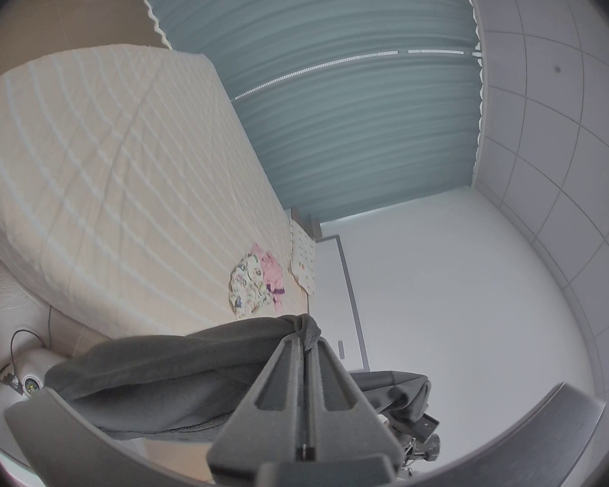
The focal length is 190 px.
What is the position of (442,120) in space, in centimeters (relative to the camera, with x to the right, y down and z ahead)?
(146.9, -130.1, 146.1)

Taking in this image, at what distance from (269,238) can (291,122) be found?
113.7cm

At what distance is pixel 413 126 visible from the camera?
1.544 m

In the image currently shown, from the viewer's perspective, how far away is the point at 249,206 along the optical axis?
1.082m

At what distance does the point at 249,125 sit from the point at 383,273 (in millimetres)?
1885

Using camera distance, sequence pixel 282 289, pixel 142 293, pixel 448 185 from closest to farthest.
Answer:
pixel 142 293 → pixel 282 289 → pixel 448 185

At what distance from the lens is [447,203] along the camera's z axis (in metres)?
1.965

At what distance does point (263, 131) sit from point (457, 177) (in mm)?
2430

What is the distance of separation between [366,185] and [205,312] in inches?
80.86

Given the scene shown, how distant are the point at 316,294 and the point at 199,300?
131.4 centimetres

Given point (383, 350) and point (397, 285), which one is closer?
point (383, 350)

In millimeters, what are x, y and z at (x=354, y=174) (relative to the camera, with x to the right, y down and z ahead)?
(556, -770, 1963)

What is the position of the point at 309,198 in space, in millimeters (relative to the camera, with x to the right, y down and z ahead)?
(64, -539, 2185)

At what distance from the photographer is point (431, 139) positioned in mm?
1626

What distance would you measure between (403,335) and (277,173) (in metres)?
1.924

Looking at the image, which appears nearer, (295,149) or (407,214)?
(295,149)

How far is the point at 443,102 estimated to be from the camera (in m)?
1.323

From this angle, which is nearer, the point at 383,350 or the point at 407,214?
the point at 383,350

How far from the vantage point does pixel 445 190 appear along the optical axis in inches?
82.42

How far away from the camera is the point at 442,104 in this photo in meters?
1.339

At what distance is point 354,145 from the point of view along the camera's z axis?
5.641ft

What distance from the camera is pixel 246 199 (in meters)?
1.057

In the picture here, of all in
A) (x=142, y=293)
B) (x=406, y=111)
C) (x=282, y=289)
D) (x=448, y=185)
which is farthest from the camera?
(x=448, y=185)
